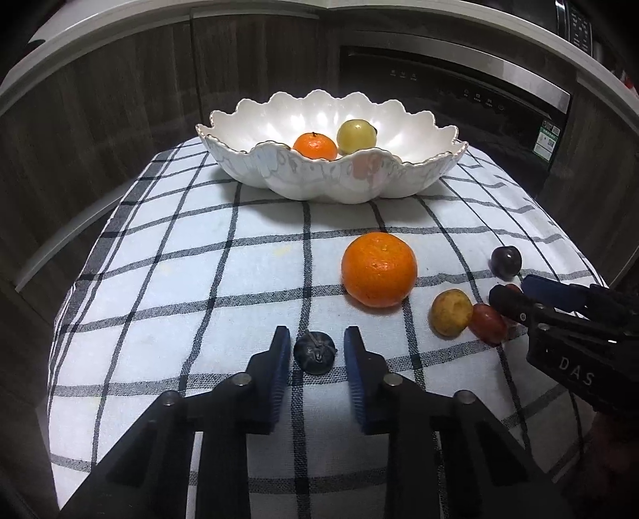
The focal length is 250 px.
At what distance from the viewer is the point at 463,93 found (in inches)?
14.04

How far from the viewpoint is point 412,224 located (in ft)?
0.65

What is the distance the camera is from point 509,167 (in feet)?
1.25

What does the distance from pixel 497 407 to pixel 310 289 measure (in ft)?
0.45

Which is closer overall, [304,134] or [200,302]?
[200,302]

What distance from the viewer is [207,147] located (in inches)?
6.71

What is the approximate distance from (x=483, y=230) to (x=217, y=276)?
0.23 metres

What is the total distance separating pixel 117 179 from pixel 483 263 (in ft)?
1.97

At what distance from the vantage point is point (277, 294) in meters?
0.15

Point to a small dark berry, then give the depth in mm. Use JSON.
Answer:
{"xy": [314, 353], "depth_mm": 112}

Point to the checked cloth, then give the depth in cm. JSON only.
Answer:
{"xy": [180, 279], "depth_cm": 15.4}

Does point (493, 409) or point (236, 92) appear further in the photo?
point (236, 92)

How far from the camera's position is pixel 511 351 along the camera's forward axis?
116 millimetres

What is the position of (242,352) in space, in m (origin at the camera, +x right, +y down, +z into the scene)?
(-0.040, 0.043, 0.122)

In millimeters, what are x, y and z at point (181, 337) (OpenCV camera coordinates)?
(-79, 38, 125)

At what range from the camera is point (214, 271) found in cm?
16.0

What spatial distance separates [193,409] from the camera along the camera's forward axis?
6.5 centimetres

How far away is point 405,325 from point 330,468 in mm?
89

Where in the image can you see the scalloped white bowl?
(418, 159)

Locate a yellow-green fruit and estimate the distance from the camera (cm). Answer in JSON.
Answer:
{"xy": [356, 137], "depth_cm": 24.6}

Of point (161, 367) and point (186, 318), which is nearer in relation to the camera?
point (161, 367)
